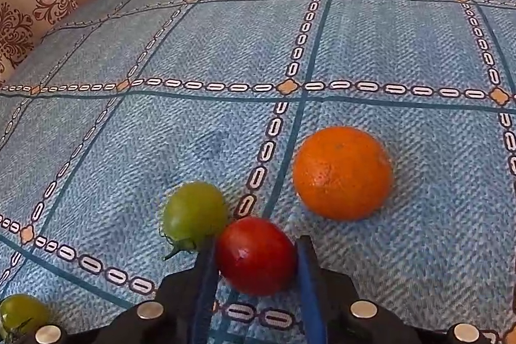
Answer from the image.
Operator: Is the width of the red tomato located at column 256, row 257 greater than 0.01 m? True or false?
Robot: True
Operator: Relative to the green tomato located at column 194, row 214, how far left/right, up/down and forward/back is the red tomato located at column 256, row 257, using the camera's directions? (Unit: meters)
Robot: Right by 0.024 m, down by 0.011 m, back by 0.022 m
